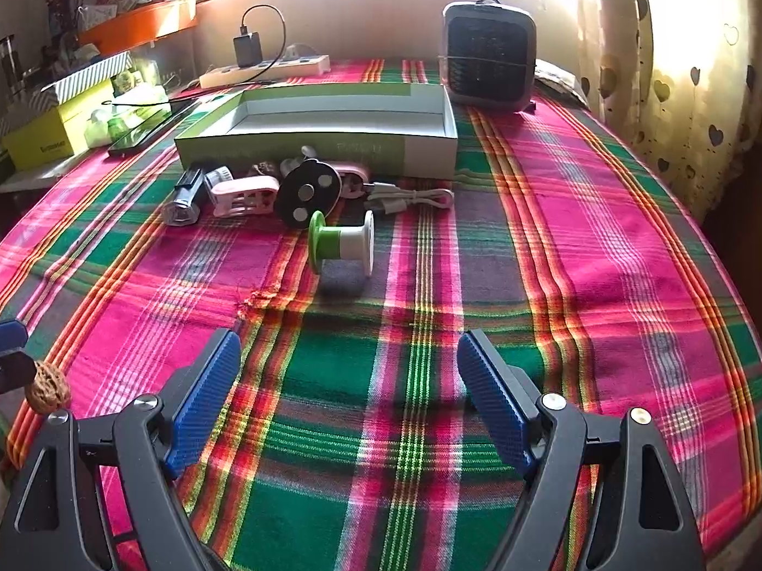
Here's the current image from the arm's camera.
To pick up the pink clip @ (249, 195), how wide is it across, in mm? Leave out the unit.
25

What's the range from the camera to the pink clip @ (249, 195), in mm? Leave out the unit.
219

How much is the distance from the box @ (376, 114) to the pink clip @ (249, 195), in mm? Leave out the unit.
197

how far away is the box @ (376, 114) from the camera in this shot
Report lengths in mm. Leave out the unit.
349

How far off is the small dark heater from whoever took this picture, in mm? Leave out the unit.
303

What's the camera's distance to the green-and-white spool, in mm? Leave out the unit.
166

